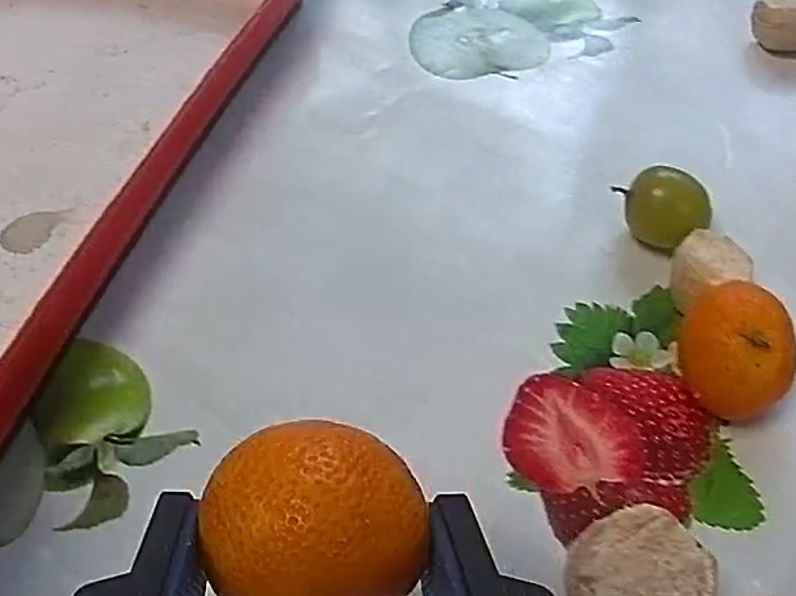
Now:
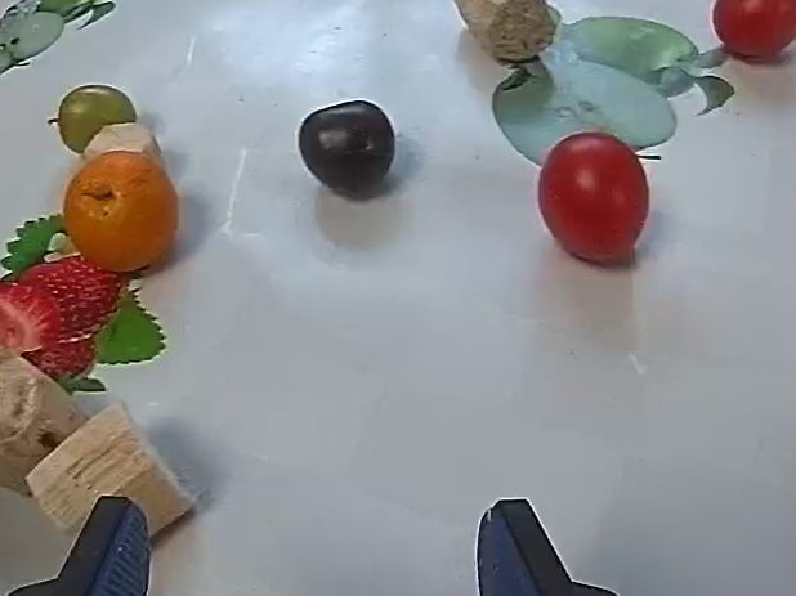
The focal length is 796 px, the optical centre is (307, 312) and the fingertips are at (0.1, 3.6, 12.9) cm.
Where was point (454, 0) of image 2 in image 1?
out of view
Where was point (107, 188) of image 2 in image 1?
[762, 336]
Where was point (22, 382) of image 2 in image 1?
[700, 563]
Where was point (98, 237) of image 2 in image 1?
[739, 386]
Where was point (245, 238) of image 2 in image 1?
out of view
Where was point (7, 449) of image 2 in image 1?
out of view
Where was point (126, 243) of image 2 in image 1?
[757, 398]
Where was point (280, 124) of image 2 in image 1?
out of view
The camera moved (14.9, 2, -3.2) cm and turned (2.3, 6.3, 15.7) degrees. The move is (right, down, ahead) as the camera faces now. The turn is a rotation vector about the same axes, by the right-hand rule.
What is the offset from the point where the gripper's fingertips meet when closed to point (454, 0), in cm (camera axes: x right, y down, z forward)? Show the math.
Match in image 1: out of view, so can't triangulate
Depth ≈ 26.8 cm
Right of the camera ≈ 5.3 cm
Down from the camera ≈ -11.3 cm
Offset = (right, down, depth) − fingertips = (5.3, -11.3, 26.8) − (0.1, 3.6, 12.9) = (5.2, -14.9, 13.9) cm
Between the fingers? no
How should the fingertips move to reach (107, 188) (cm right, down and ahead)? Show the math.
Match in image 1: (762, 336)
Lens distortion: too large to triangulate
Depth ≈ 22.0 cm
Right of the camera ≈ -5.7 cm
Down from the camera ≈ -3.5 cm
Offset = (right, down, depth) − fingertips = (-5.7, -3.5, 22.0) − (0.1, 3.6, 12.9) = (-5.8, -7.1, 9.1) cm
Between the fingers? no
